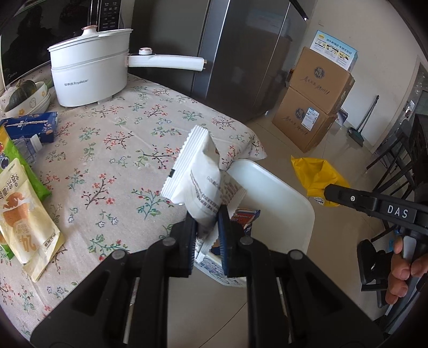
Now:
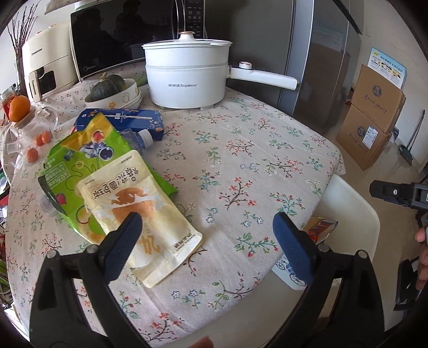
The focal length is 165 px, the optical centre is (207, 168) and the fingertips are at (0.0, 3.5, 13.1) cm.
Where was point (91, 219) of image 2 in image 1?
out of view
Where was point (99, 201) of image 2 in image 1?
out of view
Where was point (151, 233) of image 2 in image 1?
[29, 232]
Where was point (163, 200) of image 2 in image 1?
[35, 202]
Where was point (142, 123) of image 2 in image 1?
[37, 128]
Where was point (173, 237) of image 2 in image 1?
[42, 236]
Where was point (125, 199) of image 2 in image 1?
[11, 203]
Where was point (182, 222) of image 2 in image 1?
[48, 222]
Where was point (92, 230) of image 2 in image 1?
out of view
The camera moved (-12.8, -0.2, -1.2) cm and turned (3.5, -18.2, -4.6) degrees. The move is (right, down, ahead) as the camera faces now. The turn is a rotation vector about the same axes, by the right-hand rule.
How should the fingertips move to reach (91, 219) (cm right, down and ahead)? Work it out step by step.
Same point in image 1: out of view, so can't triangulate
Depth ≈ 16.1 cm
Right of the camera ≈ -14.4 cm
Down from the camera ≈ 6.4 cm
Offset = (right, down, depth) - fingertips = (-14.4, 6.4, 16.1) - (0.0, 3.5, 13.1) = (-14.4, 2.9, 3.0) cm
Between the fingers? no
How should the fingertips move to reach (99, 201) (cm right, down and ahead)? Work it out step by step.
Same point in image 1: out of view, so can't triangulate
Depth ≈ 15.6 cm
Right of the camera ≈ -12.2 cm
Down from the camera ≈ 3.8 cm
Offset = (right, down, depth) - fingertips = (-12.2, 3.8, 15.6) - (0.0, 3.5, 13.1) = (-12.2, 0.3, 2.5) cm
Between the fingers? no
